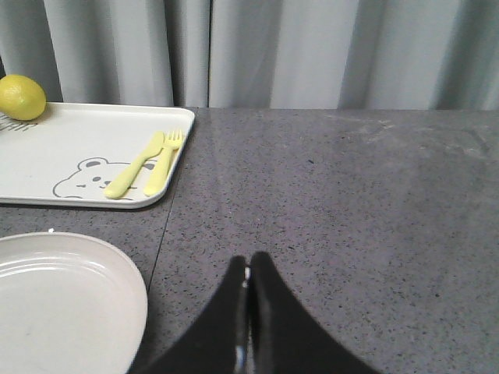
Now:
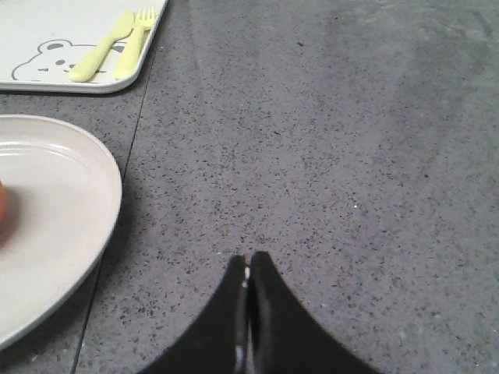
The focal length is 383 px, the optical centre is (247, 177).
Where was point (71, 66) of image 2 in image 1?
[106, 183]
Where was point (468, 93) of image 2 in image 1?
[471, 211]
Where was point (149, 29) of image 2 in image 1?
[177, 149]
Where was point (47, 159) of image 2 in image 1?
[79, 273]
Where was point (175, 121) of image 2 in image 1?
[197, 235]
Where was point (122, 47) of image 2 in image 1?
[153, 165]
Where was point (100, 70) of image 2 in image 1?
[132, 186]
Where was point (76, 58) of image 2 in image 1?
[111, 175]
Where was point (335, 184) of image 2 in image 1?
[349, 302]
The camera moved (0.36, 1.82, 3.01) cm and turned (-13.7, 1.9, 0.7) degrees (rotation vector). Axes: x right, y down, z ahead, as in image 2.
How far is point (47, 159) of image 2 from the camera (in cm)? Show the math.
Match in image 1: (79, 273)
Lens distortion: small
With the camera's turn undone = (79, 273) rotated by (13.7, -1.9, -0.7) degrees = (70, 182)
Disparity in x = 70 - 47 = 23 px
Pixels from centre = 70 - 247 = -177 px
Depth = (focal length * move right - pixels from centre * move ahead) / disparity = (383 * 0.36 - (-177) * 3.01) / 23 = (137.88 - (-532.77)) / 23 = 670.65 / 23 = 29.2 cm
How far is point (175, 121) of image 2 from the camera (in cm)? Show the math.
Match in image 1: (197, 235)
Lens distortion: small
With the camera's turn undone = (197, 235) rotated by (13.7, -1.9, -0.7) degrees = (185, 144)
Disparity in y = 144 - 121 = 23 px
Pixels from centre = 144 - 177 = -33 px
Depth = (focal length * move down - pixels from centre * move ahead) / disparity = (383 * 1.82 - (-33) * 3.01) / 23 = (697.06 - (-99.33)) / 23 = 796.39 / 23 = 34.6 cm
